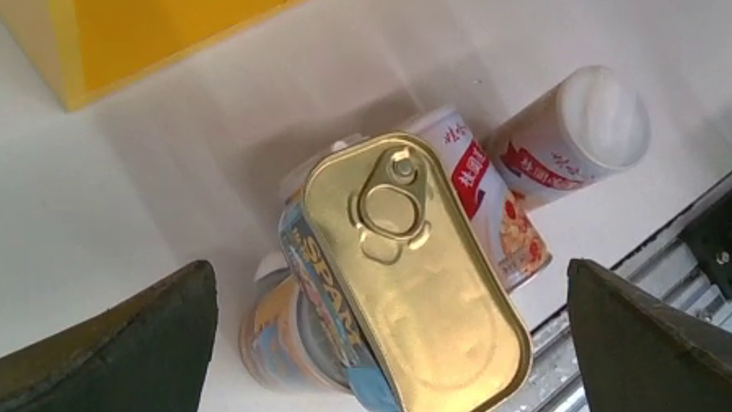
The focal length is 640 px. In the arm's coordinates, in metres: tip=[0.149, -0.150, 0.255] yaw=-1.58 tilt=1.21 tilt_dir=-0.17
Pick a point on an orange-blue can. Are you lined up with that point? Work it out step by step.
Orange-blue can: pixel (268, 334)
Spot straight below the gripper: (278, 324)
Error right in the picture ≈ 0.005 m
Error up in the picture ≈ -0.001 m
Picture right, in the arm's axes = (cos(yaw), sin(yaw)) = (cos(-1.58), sin(-1.58)) = (-0.009, -1.000)
Picture up, in the arm's axes = (-sin(yaw), cos(yaw)) = (1.000, -0.009)
Move = error right · picture right + error up · picture up = 0.005 · (-0.009, -1.000) + (-0.001) · (1.000, -0.009) = (-0.001, -0.005) m
Goal = tip + move = (0.149, -0.150) + (-0.001, -0.005) = (0.148, -0.155) m
Length of the move = √((-0.001)² + (-0.005)²) = 0.005 m
Lined up (within 0.02 m)? 0.005 < 0.02, so yes
